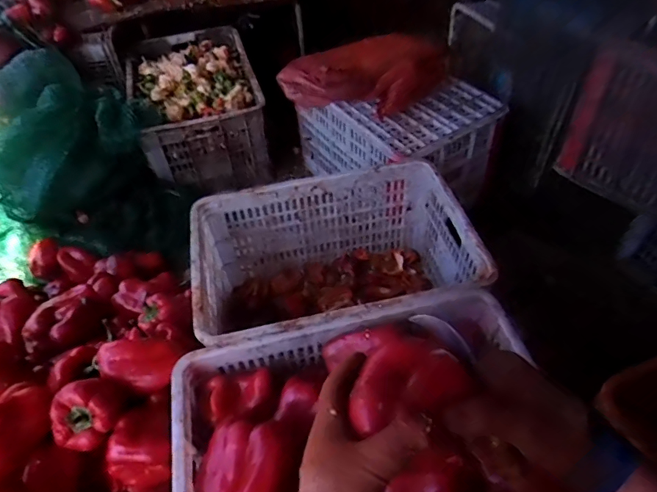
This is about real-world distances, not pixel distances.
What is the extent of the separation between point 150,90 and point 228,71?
9.18 inches

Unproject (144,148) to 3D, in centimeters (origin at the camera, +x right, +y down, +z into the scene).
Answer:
(-47.3, -25.0, 119.6)

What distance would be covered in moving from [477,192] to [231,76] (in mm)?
780

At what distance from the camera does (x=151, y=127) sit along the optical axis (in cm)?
118.3

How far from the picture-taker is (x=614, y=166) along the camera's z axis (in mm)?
891

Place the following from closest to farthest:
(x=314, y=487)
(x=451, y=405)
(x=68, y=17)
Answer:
(x=314, y=487), (x=451, y=405), (x=68, y=17)

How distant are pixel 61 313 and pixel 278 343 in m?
0.39

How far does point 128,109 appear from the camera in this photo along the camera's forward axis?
124.2cm

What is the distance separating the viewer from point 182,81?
4.174 ft

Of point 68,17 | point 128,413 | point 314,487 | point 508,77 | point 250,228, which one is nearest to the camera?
point 314,487

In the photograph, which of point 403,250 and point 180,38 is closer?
point 403,250

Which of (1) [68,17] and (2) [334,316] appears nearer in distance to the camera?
(2) [334,316]

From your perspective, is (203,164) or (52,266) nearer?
(52,266)

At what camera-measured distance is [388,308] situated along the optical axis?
0.75m

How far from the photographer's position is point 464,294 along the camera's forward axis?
74.2 centimetres

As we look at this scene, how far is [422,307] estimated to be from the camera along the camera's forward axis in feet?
2.44

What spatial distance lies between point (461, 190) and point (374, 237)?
274 mm

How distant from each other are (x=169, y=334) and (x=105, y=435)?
0.17 metres

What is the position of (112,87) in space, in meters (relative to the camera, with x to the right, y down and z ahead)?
(-0.594, -0.435, 1.277)

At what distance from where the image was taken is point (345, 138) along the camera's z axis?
45.34 inches

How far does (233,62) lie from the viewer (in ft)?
4.53

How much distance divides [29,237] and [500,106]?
46.27 inches

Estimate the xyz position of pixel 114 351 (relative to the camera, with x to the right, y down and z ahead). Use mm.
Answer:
(-316, 156, 686)
